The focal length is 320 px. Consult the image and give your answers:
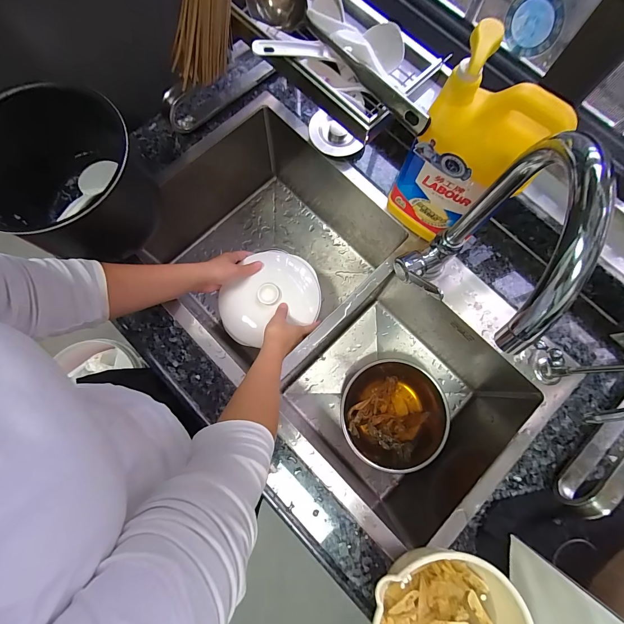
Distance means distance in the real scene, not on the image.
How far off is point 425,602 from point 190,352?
0.463 meters

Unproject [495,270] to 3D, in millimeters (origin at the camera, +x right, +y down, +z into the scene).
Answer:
(311, -70, 543)

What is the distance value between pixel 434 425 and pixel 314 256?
44.8 cm

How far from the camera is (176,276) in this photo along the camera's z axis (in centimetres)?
49.5

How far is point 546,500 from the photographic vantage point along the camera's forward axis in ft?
1.494

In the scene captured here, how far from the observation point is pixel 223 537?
20.4 centimetres

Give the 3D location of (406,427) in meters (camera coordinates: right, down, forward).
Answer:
(0.192, 0.234, 0.651)

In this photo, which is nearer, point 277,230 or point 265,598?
point 277,230

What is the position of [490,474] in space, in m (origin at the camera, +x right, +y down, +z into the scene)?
(0.267, 0.243, 0.479)

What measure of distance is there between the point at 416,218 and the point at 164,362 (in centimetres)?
45.8

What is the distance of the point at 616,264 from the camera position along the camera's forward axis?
478mm

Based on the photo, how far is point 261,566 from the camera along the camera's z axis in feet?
4.748

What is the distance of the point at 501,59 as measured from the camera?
1.695 feet

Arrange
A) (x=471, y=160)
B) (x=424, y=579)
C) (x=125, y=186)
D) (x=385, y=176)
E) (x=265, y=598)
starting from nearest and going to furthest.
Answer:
(x=471, y=160), (x=424, y=579), (x=125, y=186), (x=385, y=176), (x=265, y=598)

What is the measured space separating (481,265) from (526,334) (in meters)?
0.347

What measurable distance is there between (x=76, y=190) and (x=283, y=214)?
0.412 meters

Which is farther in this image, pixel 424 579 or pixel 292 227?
pixel 292 227

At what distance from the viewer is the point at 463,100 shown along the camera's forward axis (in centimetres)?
35.2

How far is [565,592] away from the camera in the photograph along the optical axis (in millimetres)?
377

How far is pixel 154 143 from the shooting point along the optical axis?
23.17 inches

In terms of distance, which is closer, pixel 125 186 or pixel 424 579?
pixel 424 579

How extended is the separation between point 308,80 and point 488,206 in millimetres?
282

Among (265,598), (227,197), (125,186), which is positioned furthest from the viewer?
(265,598)
